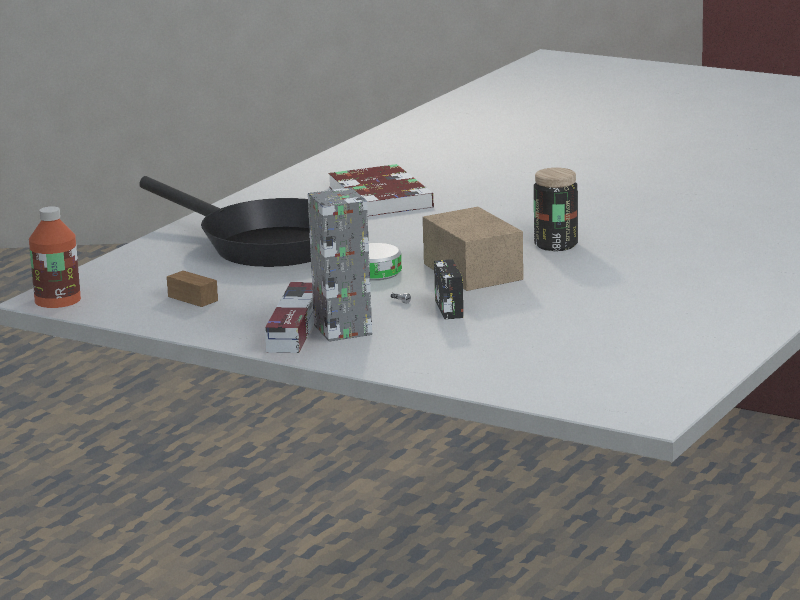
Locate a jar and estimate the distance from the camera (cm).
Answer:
[555,209], 342.2 cm

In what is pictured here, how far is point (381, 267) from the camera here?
3.340 m

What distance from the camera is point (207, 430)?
202.52 inches

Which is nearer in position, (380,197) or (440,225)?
(440,225)

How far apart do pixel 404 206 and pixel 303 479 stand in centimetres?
133.9

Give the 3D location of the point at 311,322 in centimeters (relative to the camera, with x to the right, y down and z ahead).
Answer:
(-12.8, 3.2, 316.1)

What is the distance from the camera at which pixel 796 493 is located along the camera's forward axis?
4.718 m

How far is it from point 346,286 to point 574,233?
1.665 feet

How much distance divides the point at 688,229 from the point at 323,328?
0.720 meters

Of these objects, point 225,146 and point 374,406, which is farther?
point 225,146

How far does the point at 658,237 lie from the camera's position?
137.78 inches

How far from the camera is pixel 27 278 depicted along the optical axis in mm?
6208

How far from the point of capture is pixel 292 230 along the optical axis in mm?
3582

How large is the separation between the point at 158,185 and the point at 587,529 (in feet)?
4.637

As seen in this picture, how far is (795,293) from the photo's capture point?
3236 millimetres

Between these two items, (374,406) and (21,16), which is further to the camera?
(21,16)

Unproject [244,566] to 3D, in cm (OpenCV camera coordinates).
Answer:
(-31.8, 54.5, 447.8)

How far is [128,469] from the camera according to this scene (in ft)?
16.239
